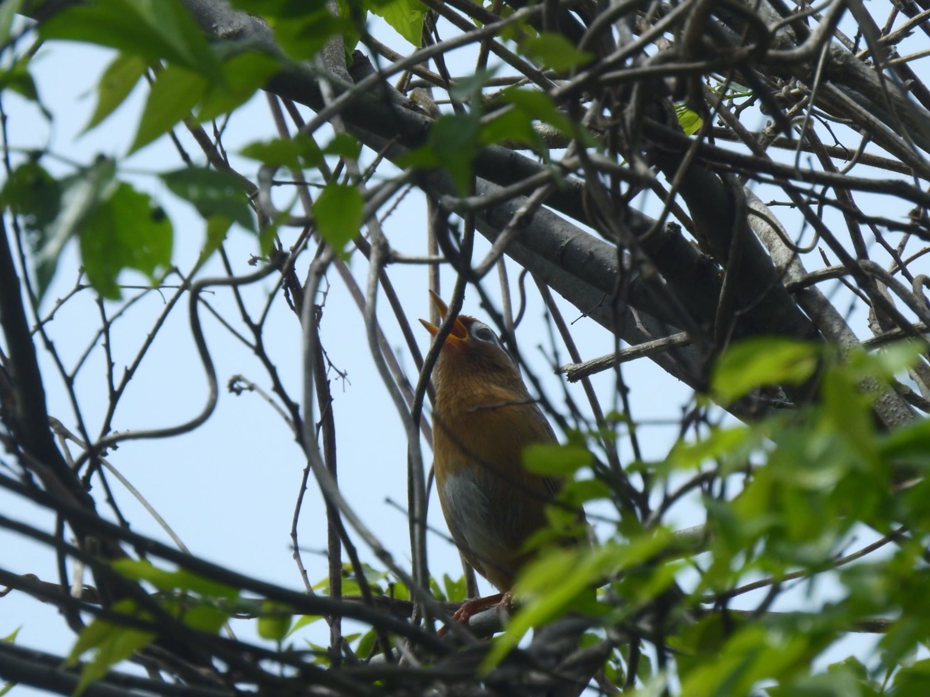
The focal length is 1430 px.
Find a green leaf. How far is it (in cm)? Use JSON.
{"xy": [566, 585], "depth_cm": 43.0}
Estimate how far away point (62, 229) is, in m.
0.449
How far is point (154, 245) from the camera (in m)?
0.472
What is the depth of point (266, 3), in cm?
46.8
